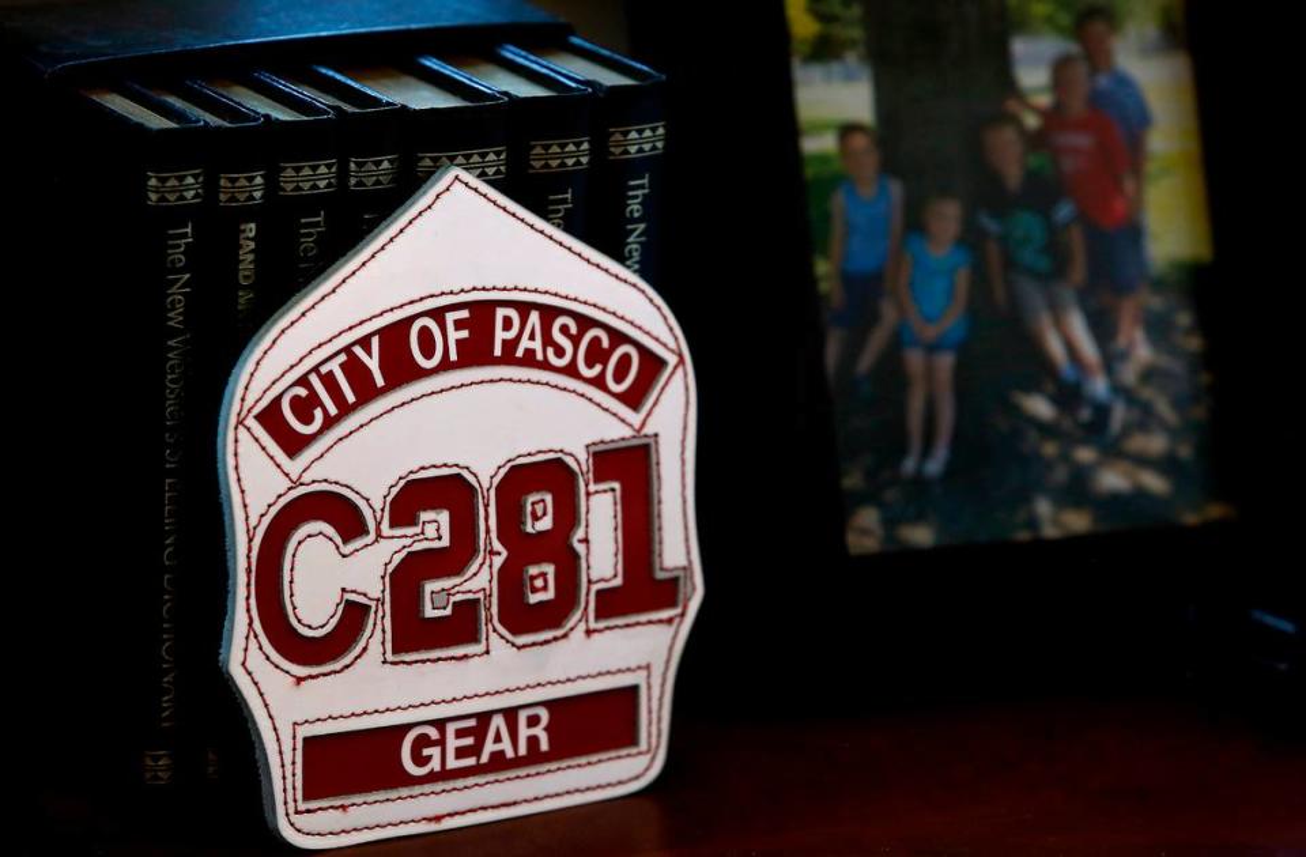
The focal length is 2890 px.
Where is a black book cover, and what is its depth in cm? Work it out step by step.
Pixel: (162, 384)
Opposite edges: (129, 85), (157, 792)
Size in pixels = √((157 − 129)² + (792 − 85)²) = 708 px
Actual size ≈ 16.2 cm
Distance from the camera = focal length × actual size ÷ size in pixels = 2890 × 16.2 ÷ 708 = 66.1 cm
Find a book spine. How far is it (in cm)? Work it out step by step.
Pixel: (215, 361)
Opposite edges: (215, 785), (237, 132)
Size in pixels = √((237 − 215)² + (785 − 132)²) = 653 px
Actual size ≈ 14.9 cm
Distance from the camera = focal length × actual size ÷ size in pixels = 2890 × 14.9 ÷ 653 = 65.9 cm
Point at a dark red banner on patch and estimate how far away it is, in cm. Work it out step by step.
Pixel: (463, 350)
Opposite edges: (255, 415), (646, 346)
Size in pixels = √((646 − 255)² + (415 − 346)²) = 397 px
Actual size ≈ 9.3 cm
Distance from the camera = focal length × actual size ÷ size in pixels = 2890 × 9.3 ÷ 397 = 67.7 cm
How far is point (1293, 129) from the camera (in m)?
0.753
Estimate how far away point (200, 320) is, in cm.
65.9
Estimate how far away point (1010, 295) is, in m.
0.758
